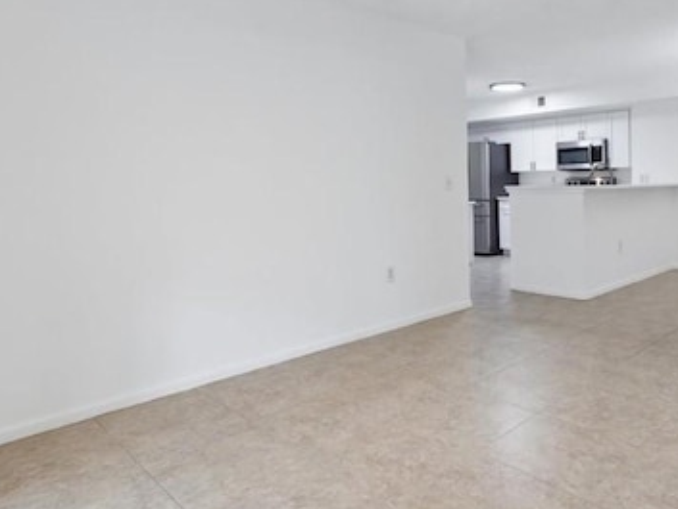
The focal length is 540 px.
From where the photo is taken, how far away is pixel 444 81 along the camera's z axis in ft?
14.6

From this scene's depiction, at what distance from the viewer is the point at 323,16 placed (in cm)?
367

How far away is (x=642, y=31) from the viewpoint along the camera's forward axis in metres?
4.15

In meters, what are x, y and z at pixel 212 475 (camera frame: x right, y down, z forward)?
(-0.48, 0.87, 2.40)

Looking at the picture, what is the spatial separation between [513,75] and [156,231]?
4582 millimetres

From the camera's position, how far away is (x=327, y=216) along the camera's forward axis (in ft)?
12.6

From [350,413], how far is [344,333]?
46.3 inches

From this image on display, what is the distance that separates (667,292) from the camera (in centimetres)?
505

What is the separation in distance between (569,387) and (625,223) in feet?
10.9

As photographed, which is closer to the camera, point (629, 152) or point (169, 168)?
point (169, 168)

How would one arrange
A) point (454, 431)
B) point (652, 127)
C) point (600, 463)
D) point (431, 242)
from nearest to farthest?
point (600, 463)
point (454, 431)
point (431, 242)
point (652, 127)

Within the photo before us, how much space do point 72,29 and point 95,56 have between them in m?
0.15

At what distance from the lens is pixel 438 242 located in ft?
14.9

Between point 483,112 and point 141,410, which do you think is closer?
point 141,410

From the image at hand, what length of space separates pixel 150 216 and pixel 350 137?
1.46m

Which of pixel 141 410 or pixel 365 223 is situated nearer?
pixel 141 410

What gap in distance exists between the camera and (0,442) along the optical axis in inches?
113

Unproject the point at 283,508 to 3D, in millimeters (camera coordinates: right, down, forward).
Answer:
(-178, 904, 2128)

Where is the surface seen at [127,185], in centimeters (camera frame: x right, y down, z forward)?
(-109, -38, 308)

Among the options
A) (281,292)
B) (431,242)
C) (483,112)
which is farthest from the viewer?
(483,112)

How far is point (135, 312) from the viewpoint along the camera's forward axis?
10.4ft

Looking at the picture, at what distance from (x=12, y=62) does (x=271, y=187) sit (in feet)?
4.75

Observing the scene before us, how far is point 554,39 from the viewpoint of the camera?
4472mm
